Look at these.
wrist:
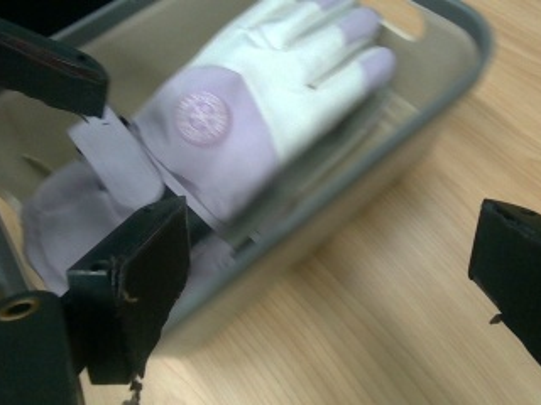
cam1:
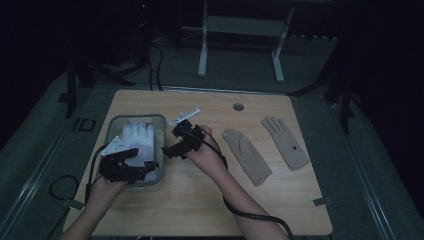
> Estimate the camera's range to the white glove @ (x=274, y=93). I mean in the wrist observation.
about 20.4 centimetres
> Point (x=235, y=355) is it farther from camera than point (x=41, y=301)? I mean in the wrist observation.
yep
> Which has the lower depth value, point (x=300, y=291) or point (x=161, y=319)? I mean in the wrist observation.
point (x=161, y=319)
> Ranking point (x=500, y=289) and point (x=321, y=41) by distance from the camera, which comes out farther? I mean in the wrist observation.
point (x=321, y=41)
